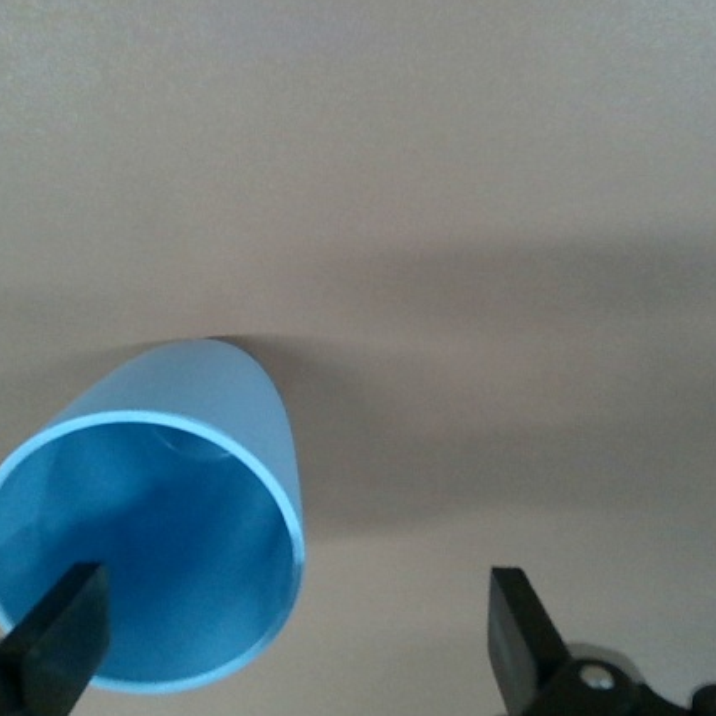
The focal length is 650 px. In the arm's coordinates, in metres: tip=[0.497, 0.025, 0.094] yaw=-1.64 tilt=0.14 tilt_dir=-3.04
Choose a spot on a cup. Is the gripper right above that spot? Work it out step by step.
Cup: pixel (162, 478)
Going straight down, the gripper lands at: (304, 582)
Offset right in the image ≈ -0.056 m
Offset up in the image ≈ -0.009 m, after correcting for the viewing angle (in raw pixels, the point is above the landing spot)
Image right, in the arm's axes = (cos(yaw), sin(yaw)) = (cos(-1.64), sin(-1.64)) = (-0.069, -0.998)
Image up, in the arm's axes = (-sin(yaw), cos(yaw)) = (0.998, -0.069)
Move = offset right · image right + offset up · image up = -0.056 · (-0.069, -0.998) + (-0.009) · (0.998, -0.069) = (-0.005, 0.057) m
Goal = tip + move = (0.497, 0.025) + (-0.005, 0.057) = (0.492, 0.082) m
Length of the move = √((-0.005)² + 0.057²) = 0.057 m
Lined up (within 0.02 m)? 0.057 ≥ 0.02, so no
